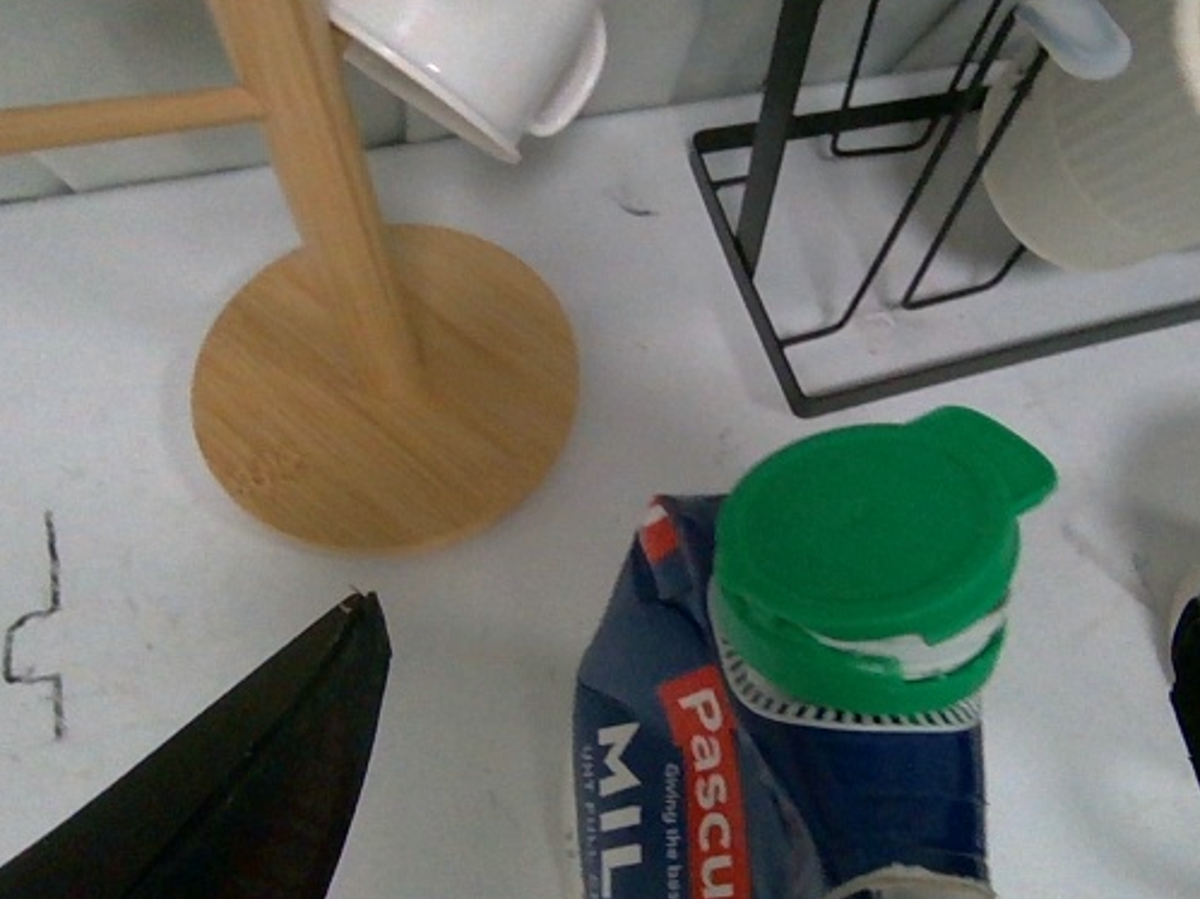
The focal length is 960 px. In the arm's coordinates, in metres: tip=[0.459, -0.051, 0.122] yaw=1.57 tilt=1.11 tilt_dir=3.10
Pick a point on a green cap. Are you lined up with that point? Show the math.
Green cap: at (869, 544)
Going straight down, the gripper lands at: (759, 603)
Gap right in the image: about 0.009 m
Gap up in the image: about 0.002 m
Image right, in the arm's axes = (cos(yaw), sin(yaw)) = (cos(1.57), sin(1.57)) = (0.001, 1.000)
Image up, in the arm's axes = (-sin(yaw), cos(yaw)) = (-1.000, 0.001)
Move = gap right * image right + gap up * image up = 0.009 * (0.001, 1.000) + 0.002 * (-1.000, 0.001) = (-0.002, 0.009) m
Goal = tip + move = (0.459, -0.051) + (-0.002, 0.009) = (0.457, -0.042) m
Distance to move = sqrt((-0.002)^2 + 0.009^2) = 0.009 m
Lined up (within 0.02 m)? 0.009 < 0.02, so yes
